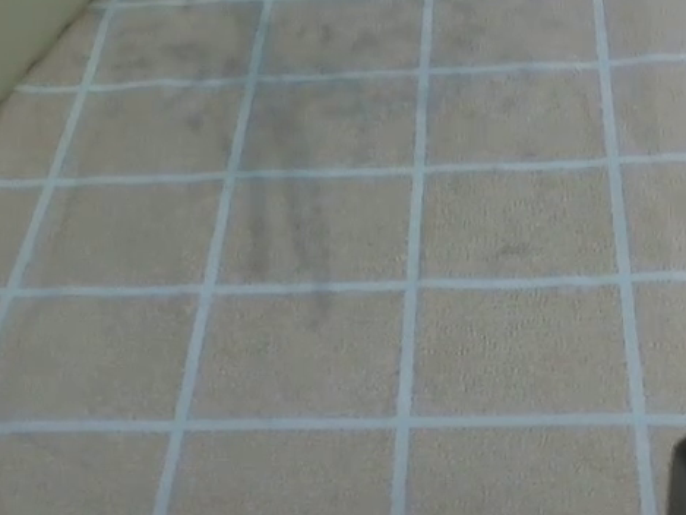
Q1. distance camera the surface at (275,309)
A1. 33.5 centimeters

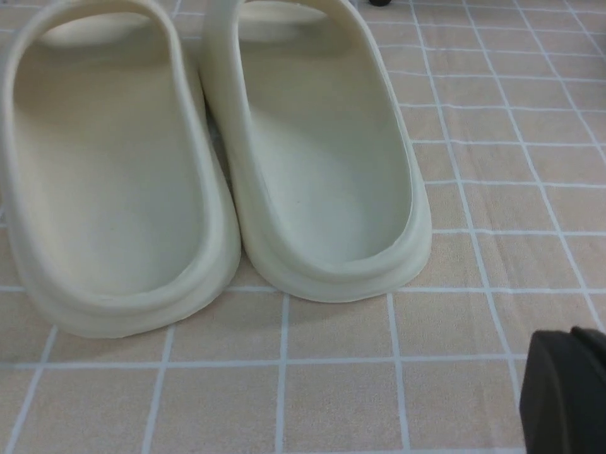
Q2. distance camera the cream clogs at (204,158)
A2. 27.7 centimeters

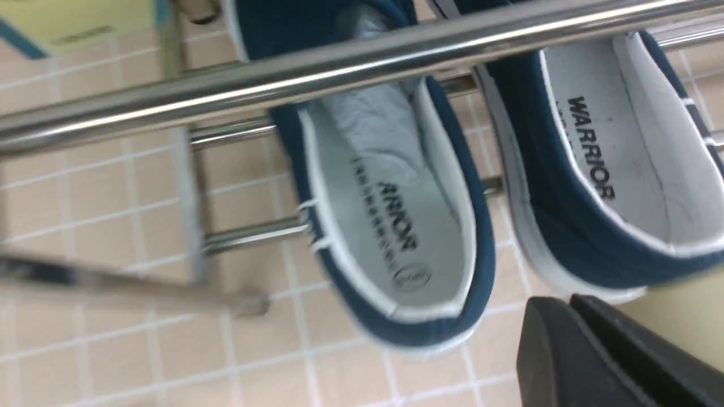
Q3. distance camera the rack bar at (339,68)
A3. 13.0 centimeters

